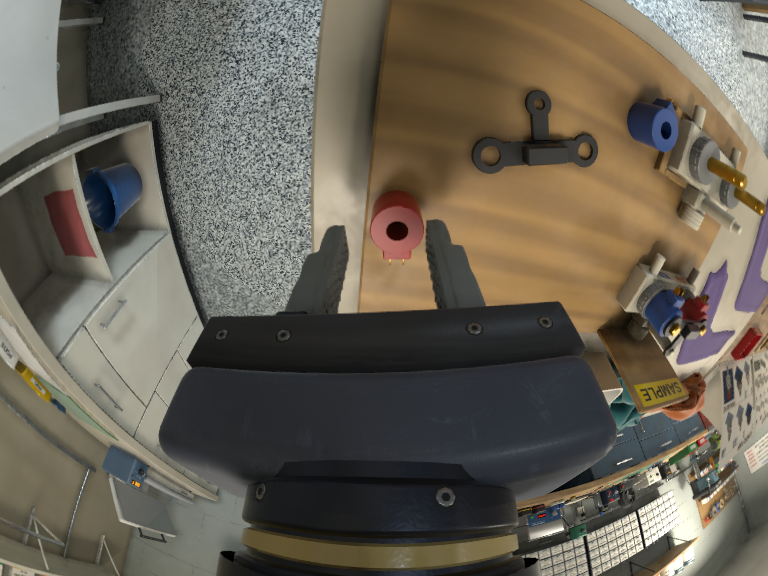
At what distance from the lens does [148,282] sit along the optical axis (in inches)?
35.43

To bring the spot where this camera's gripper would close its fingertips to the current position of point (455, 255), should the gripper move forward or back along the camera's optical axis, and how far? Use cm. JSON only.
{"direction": "back", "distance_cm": 4.0}

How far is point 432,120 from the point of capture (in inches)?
5.89

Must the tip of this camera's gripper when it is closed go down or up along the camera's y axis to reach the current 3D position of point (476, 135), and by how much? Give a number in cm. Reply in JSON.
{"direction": "up", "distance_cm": 6.4}

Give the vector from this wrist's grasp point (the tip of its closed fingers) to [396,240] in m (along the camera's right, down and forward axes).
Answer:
(0.006, 0.000, 0.009)

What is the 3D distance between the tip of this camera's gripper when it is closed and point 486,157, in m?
0.083

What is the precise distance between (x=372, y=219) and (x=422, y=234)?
0.031 m

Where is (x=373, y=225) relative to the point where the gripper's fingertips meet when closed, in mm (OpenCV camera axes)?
(-7, -8, 3)

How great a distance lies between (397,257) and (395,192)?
4.1 centimetres

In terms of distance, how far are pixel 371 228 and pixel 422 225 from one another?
0.030 m

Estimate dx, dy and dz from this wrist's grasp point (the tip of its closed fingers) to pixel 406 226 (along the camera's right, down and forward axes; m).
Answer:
(0.013, -0.010, 0.015)

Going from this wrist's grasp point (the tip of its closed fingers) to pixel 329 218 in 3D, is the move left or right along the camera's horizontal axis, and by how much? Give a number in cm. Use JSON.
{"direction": "left", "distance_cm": 4.0}

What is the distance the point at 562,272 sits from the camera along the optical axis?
0.214 meters

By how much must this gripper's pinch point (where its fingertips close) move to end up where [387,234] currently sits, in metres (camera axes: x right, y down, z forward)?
(0.001, -0.003, 0.008)

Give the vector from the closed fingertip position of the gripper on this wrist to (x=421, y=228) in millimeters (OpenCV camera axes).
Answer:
(20, -6, 3)

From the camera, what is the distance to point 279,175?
1.003m

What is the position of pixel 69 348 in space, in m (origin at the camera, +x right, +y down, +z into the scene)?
(-0.949, 0.183, 0.485)

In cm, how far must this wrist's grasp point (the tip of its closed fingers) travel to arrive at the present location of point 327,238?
3.5

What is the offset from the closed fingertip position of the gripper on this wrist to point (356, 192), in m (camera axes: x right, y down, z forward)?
(-0.020, -0.036, 0.027)

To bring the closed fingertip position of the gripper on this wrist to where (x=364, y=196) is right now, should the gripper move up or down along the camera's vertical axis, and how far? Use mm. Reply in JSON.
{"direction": "up", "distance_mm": 34}
